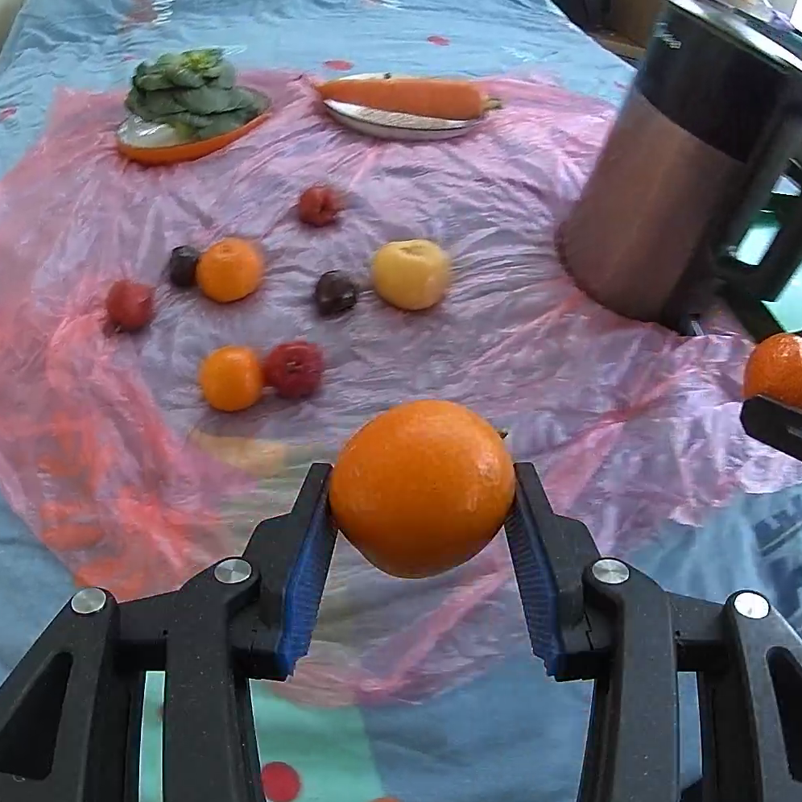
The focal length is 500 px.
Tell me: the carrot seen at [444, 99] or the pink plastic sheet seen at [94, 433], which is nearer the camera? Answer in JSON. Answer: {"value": "pink plastic sheet"}
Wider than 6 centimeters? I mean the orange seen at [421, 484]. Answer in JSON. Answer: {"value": false}
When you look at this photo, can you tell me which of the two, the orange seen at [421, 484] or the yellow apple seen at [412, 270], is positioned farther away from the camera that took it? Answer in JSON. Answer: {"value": "yellow apple"}
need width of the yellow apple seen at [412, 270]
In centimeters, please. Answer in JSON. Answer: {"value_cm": 5}
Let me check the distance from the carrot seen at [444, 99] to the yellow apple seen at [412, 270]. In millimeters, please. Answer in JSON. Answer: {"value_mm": 291}
